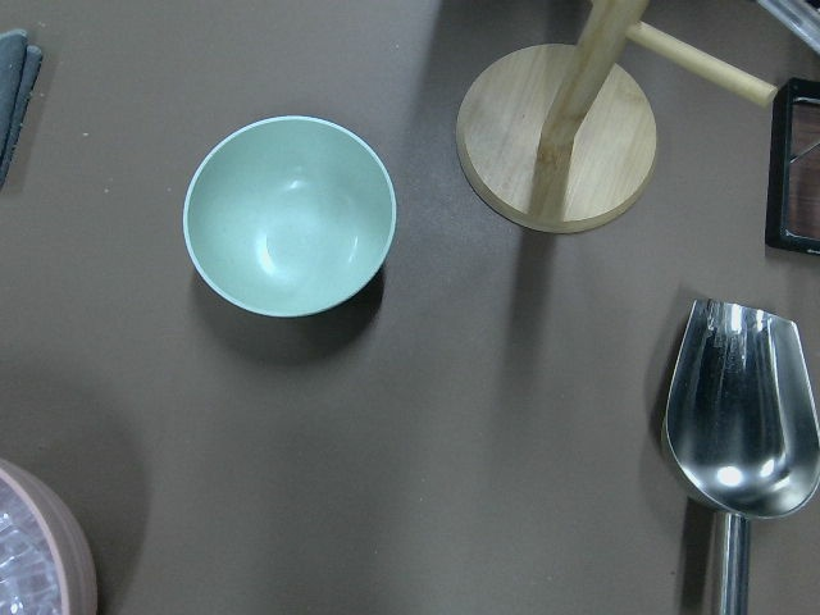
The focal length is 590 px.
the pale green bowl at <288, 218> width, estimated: 13.3 centimeters
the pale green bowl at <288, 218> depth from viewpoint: 42.3 centimeters
